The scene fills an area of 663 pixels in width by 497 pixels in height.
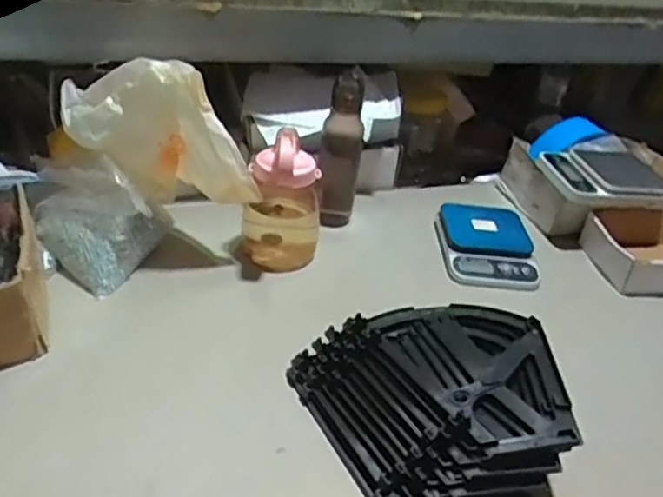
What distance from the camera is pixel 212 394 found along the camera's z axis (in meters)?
0.743

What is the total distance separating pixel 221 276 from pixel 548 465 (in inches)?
20.45

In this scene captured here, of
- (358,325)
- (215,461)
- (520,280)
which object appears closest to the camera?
(215,461)

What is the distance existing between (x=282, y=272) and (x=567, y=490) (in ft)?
1.613

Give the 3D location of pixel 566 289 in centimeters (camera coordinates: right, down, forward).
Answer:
(38.0, 6.7, 104.3)

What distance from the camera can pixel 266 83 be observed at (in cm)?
118.9

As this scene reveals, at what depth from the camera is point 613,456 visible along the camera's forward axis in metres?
0.765

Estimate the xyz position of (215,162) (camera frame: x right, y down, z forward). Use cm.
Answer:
(-16.2, -12.0, 89.4)

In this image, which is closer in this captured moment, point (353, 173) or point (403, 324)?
point (403, 324)

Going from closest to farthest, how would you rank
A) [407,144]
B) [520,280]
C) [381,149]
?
[520,280] < [381,149] < [407,144]

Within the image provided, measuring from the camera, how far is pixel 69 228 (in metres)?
0.913

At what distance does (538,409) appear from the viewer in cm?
67.3

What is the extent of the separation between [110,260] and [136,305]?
0.077 metres

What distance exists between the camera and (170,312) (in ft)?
2.826

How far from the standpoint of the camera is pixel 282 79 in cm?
120.6

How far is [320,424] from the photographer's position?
72.6 centimetres

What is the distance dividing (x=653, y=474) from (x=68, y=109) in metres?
0.900

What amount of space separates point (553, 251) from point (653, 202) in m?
0.230

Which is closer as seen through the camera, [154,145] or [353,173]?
[154,145]

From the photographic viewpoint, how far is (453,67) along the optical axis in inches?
59.68

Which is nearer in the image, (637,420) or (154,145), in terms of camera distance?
(637,420)

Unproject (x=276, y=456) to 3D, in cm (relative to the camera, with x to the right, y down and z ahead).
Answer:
(-5.8, 22.2, 68.6)

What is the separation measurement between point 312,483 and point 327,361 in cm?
15.1
